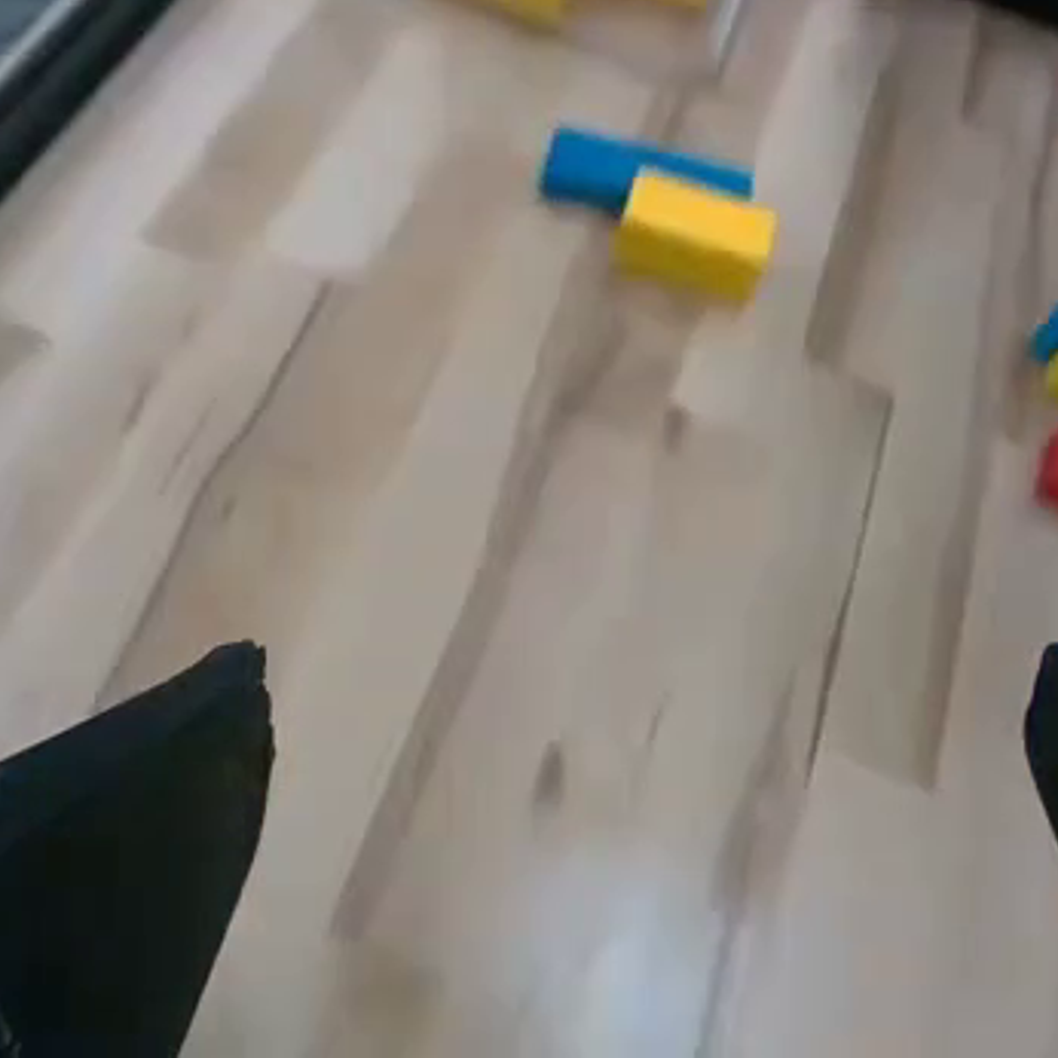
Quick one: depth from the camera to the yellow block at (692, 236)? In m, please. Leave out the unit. 0.395
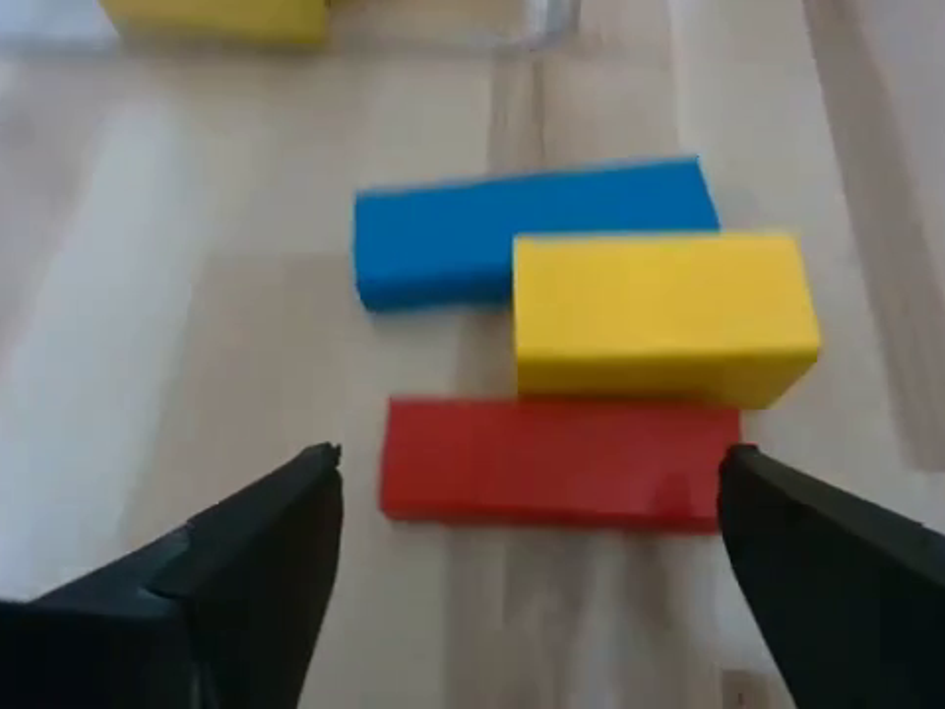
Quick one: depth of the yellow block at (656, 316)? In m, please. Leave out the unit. 0.130
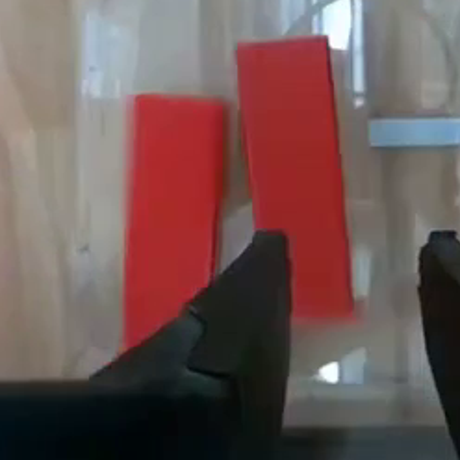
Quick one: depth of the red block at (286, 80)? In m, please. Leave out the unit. 0.190
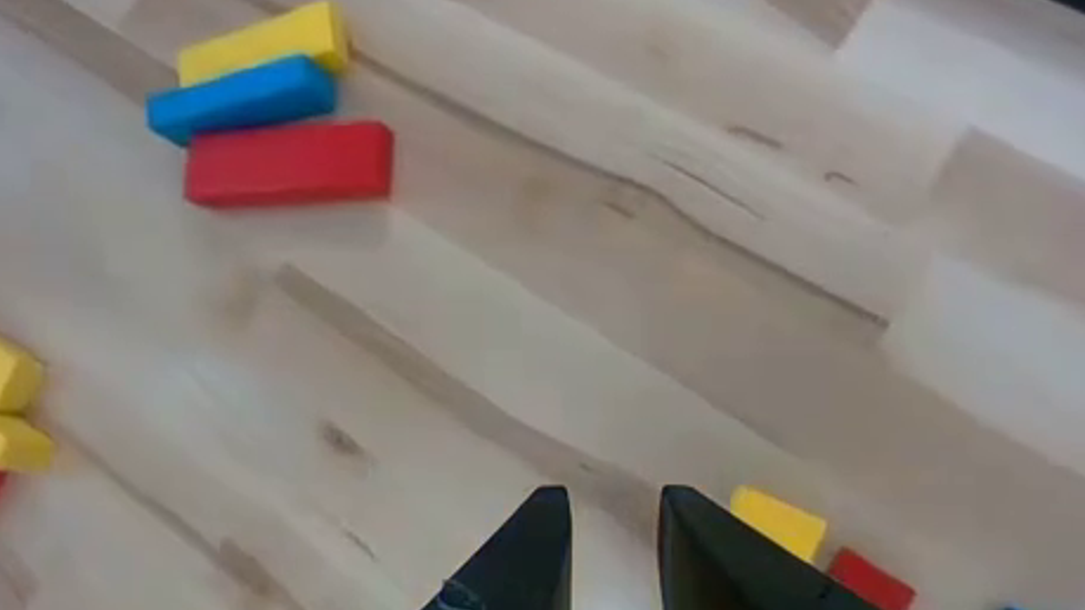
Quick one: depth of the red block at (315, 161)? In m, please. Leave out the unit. 0.313
